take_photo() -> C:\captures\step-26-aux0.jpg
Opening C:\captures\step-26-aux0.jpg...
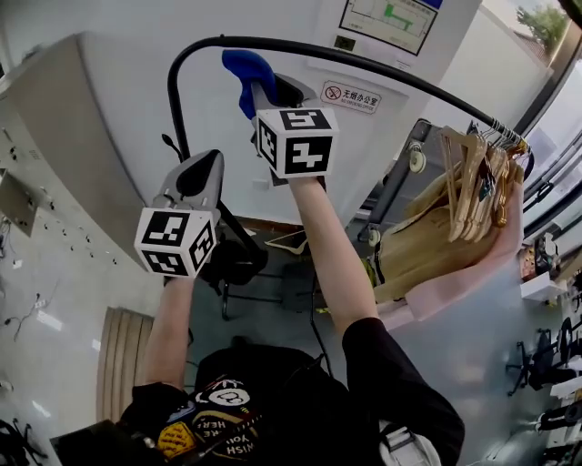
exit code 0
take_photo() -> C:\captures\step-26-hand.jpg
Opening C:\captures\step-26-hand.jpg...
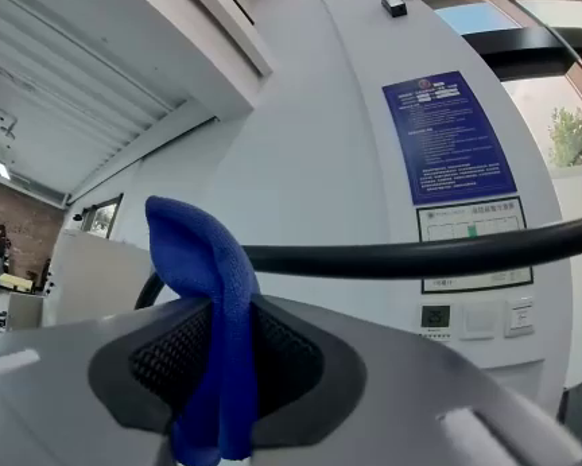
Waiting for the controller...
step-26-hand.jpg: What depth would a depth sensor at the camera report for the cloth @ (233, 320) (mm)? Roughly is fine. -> 100
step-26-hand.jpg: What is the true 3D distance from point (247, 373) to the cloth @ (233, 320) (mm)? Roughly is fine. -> 33
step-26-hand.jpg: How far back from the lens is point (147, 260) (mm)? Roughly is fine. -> 879
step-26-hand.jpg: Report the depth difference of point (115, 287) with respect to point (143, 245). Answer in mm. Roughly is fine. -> -365
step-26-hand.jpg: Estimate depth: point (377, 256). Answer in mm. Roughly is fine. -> 146
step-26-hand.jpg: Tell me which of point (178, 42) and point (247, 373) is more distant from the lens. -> point (178, 42)
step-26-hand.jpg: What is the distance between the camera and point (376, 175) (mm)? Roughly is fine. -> 598
